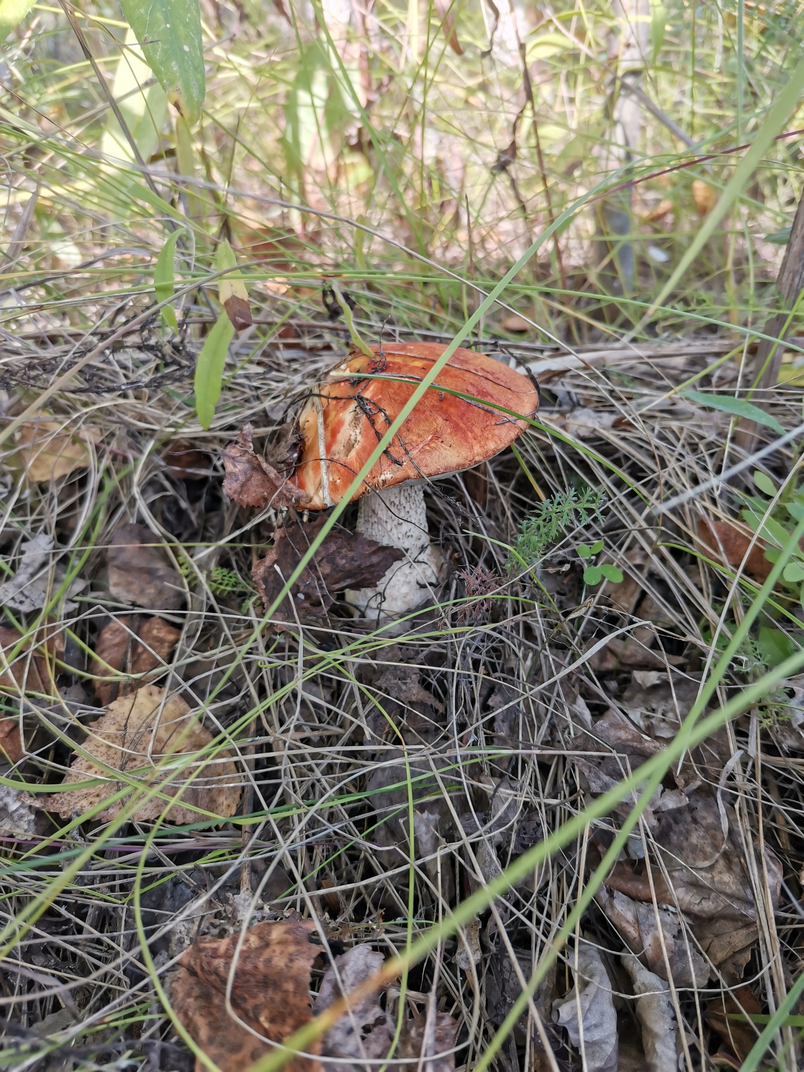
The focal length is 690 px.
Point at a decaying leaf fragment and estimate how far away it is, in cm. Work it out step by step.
Position in the image: (141, 756)
Edge pixels: (75, 760), (234, 767)
Span in pixels = √((234 − 75)² + (767 − 760)²) = 159 px
Physical span ≈ 5.4 cm
Depth = focal length × physical span / span in pixels = 690 × 5.4 / 159 = 23.4 cm
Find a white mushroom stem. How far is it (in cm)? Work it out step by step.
Position in the image: (405, 535)
Edge pixels: (397, 615), (399, 484)
Span in pixels = √((399 − 397)² + (615 − 484)²) = 131 px
Physical span ≈ 5.1 cm
Depth = focal length × physical span / span in pixels = 690 × 5.1 / 131 = 26.9 cm
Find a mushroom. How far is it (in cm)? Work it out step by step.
Position in the image: (410, 451)
Edge pixels: (348, 599), (459, 348)
Span in pixels = √((459 − 348)² + (599 − 348)²) = 274 px
Physical span ≈ 9.1 cm
Depth = focal length × physical span / span in pixels = 690 × 9.1 / 274 = 22.9 cm
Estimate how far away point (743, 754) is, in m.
0.22
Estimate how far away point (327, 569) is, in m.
0.25
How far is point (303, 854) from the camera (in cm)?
21.9
